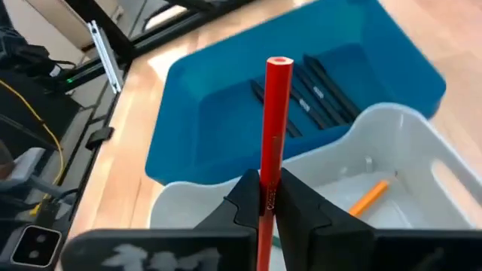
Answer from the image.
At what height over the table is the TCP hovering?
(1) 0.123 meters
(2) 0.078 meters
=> 1
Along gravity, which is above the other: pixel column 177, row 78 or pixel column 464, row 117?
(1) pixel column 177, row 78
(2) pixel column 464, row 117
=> 1
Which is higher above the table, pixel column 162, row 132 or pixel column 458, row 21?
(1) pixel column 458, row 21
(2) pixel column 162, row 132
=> 2
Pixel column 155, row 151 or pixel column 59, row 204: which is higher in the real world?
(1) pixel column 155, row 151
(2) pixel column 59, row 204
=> 1
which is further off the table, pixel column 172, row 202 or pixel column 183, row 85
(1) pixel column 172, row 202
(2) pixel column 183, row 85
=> 1
